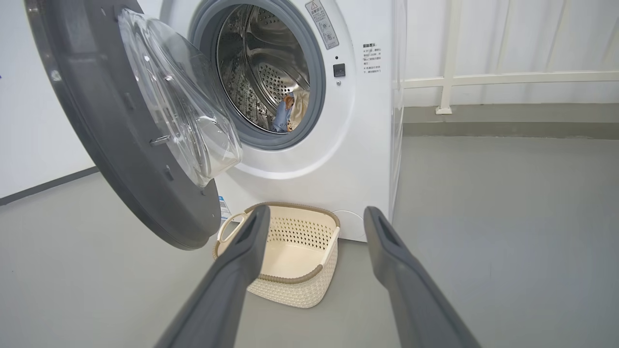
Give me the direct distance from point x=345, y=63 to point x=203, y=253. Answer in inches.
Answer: 25.7 in
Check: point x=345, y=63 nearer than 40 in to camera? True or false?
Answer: true
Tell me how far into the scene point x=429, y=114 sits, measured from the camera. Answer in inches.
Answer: 45.9 in
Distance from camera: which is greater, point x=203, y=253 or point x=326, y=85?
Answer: point x=203, y=253
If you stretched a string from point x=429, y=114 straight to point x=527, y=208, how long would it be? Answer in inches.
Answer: 25.2 in
